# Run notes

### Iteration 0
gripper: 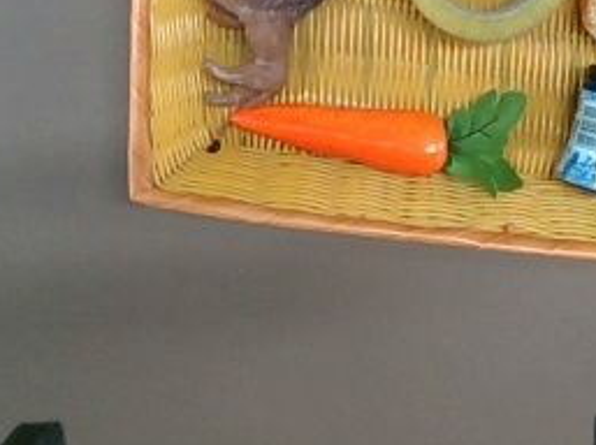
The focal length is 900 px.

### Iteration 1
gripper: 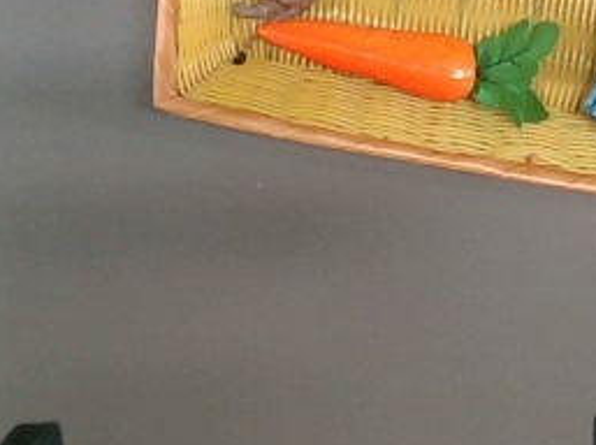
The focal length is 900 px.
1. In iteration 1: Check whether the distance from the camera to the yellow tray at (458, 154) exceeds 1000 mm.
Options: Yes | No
No
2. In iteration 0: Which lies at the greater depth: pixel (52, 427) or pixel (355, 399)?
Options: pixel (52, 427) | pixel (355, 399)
pixel (355, 399)
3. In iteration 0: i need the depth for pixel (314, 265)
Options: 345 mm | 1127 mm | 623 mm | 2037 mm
623 mm
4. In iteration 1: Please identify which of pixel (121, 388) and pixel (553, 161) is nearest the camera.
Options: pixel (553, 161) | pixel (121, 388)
pixel (553, 161)
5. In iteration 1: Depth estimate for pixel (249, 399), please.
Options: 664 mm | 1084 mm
664 mm
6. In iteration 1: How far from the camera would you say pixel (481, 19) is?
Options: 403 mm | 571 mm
571 mm
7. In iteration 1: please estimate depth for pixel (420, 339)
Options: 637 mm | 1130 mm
637 mm
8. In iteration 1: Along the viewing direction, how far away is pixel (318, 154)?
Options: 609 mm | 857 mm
609 mm
